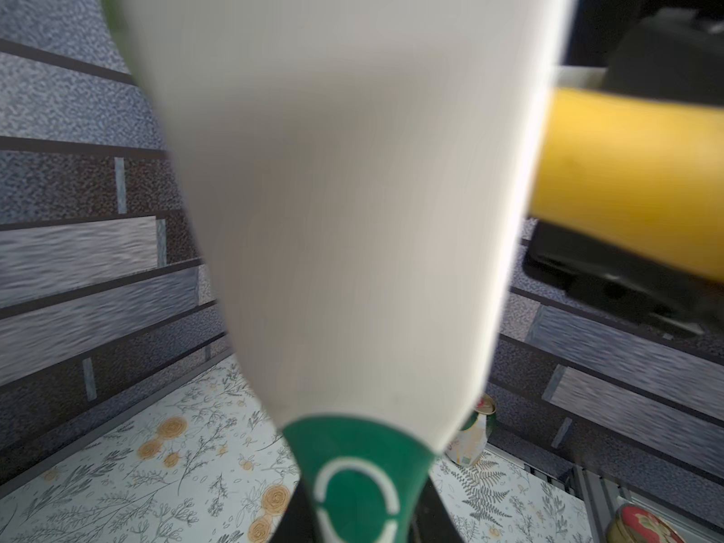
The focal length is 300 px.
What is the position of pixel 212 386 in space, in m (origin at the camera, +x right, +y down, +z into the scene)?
(-0.282, 0.203, 0.575)

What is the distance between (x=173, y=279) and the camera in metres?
0.531

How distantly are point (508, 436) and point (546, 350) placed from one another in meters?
0.200

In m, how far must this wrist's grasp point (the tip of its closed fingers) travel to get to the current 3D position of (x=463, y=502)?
0.512

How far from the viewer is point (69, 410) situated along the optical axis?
1.436ft

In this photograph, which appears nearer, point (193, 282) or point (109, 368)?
point (109, 368)

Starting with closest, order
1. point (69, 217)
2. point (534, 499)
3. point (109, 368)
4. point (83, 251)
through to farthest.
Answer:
point (69, 217) < point (83, 251) < point (109, 368) < point (534, 499)

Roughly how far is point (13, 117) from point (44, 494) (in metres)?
0.408

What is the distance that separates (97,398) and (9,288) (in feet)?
0.687

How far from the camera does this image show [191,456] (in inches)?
17.77

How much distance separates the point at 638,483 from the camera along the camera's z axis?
56.4 cm

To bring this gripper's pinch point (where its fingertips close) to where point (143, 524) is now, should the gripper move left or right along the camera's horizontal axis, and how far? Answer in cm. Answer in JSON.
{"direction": "left", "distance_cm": 26.3}

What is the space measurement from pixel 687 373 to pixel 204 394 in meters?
0.812

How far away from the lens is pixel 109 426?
0.481 m

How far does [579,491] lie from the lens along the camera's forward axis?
551 mm

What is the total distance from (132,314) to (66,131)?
10.03 inches

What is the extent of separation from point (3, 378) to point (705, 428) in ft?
3.302

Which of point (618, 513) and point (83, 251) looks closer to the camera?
point (83, 251)

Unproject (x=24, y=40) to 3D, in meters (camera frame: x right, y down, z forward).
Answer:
(-0.333, -0.214, 0.298)

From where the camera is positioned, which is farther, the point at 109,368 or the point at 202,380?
the point at 202,380

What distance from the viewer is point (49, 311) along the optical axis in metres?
0.385

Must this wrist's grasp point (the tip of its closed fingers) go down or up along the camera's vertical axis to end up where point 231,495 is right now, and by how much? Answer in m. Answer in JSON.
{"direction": "down", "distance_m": 0.237}

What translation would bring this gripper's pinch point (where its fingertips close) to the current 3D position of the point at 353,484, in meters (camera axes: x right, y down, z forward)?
(-0.001, -0.013, -0.039)

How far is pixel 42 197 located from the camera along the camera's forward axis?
0.346m

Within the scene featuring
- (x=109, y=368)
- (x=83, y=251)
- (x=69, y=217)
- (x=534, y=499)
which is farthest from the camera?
(x=534, y=499)

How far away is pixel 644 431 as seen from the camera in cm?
53.8

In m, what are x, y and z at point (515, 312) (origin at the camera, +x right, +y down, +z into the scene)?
(0.288, 0.073, 0.575)
